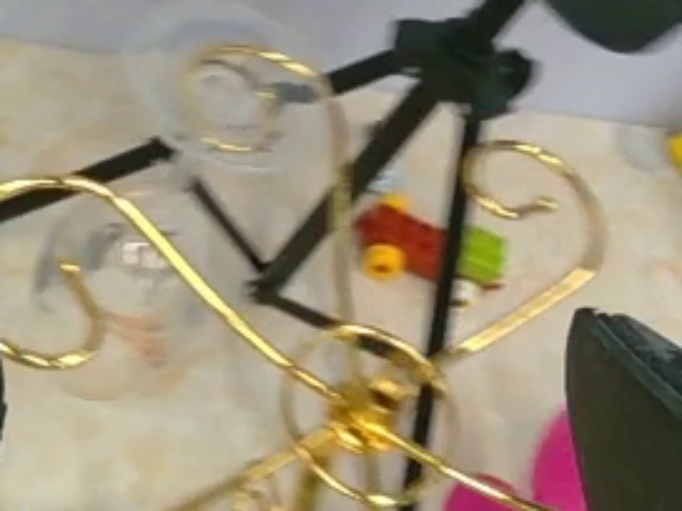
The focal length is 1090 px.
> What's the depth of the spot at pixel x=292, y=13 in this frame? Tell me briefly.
79.5 centimetres from the camera.
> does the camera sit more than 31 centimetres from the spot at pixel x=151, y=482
Yes.
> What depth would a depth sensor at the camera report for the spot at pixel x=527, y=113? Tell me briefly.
Depth: 96.6 centimetres.
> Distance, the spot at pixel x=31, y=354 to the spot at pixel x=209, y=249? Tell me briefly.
About 15.2 centimetres, straight-line.
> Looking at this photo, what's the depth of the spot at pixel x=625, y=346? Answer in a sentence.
The depth is 13.0 centimetres.
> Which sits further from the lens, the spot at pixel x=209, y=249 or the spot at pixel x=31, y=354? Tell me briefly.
The spot at pixel x=209, y=249, by depth.
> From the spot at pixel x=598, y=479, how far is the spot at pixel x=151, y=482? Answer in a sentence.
It comes to 52.5 centimetres.
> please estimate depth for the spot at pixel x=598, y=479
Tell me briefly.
Maybe 13.7 centimetres.
